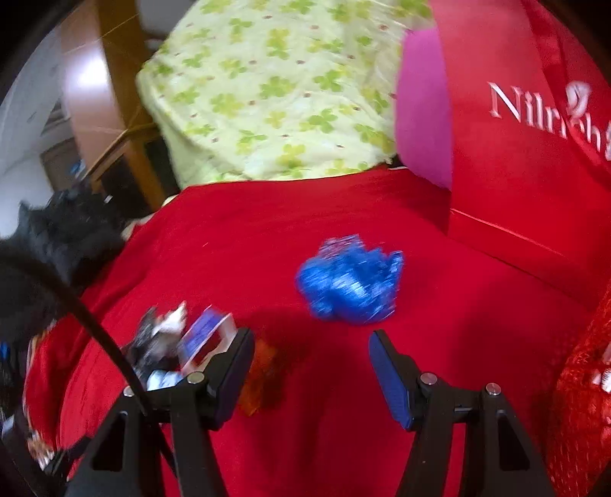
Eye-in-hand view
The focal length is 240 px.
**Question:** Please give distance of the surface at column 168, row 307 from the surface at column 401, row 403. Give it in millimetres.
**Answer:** 387 mm

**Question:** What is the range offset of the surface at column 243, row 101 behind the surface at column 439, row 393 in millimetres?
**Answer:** 611 mm

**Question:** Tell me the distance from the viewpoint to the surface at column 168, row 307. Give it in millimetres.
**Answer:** 344 mm

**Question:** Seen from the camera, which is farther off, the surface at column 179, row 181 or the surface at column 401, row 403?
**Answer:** the surface at column 179, row 181

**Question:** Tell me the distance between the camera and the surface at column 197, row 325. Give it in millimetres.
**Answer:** 212 mm

